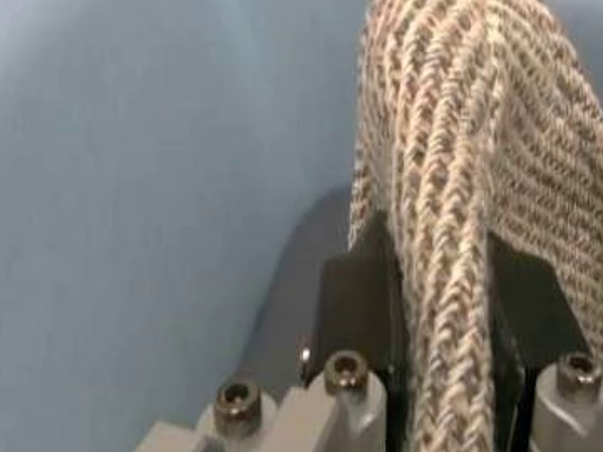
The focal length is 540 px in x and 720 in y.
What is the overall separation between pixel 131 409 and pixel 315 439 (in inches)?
19.47

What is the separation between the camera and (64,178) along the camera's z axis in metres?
0.484

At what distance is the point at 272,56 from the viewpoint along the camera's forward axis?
67.3 cm

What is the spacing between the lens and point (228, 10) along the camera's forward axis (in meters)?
0.646

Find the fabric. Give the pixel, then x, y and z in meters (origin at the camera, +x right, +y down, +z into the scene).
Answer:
[513, 188], at (0.056, -0.007, 0.136)

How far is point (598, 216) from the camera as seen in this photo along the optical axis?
14.3 cm

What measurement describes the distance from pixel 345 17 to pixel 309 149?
0.150 m

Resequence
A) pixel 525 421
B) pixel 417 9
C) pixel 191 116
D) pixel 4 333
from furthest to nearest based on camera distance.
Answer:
pixel 191 116, pixel 4 333, pixel 417 9, pixel 525 421

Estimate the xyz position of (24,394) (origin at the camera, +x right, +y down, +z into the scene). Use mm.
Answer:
(-215, 100, 449)

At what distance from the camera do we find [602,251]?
0.472 feet

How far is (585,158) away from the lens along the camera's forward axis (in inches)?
5.48

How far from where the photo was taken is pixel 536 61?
0.430ft

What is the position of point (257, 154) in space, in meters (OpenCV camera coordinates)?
(-0.052, -0.066, 0.693)

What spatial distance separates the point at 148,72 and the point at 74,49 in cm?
7.4

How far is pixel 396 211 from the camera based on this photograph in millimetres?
121

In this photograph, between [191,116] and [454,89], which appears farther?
[191,116]

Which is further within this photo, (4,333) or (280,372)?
(280,372)

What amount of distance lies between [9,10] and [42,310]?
18.5 cm
